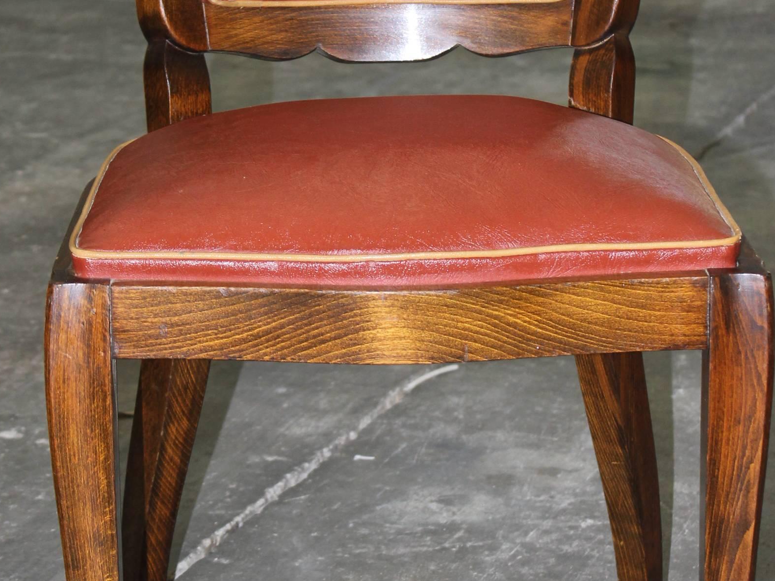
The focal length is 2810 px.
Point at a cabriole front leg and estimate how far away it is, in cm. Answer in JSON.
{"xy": [732, 535], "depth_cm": 183.1}
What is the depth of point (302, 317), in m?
1.797
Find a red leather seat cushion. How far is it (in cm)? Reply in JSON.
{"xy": [398, 197], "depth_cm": 181.7}
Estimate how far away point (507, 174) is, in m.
1.839
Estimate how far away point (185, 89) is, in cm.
214.0
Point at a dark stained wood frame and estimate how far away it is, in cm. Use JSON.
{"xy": [391, 324], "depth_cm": 179.1}
